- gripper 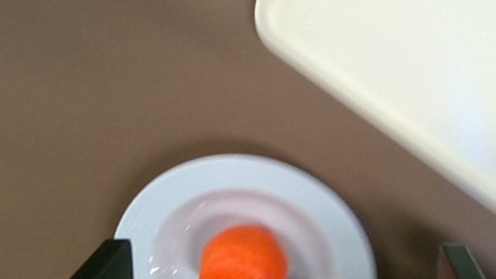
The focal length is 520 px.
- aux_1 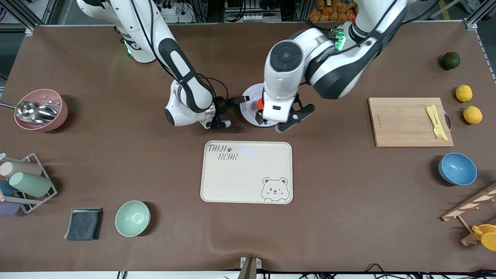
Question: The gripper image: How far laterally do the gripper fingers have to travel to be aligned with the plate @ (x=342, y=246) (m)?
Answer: right: 0.029

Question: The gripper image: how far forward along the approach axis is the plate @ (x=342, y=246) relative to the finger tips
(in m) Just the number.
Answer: 0.249

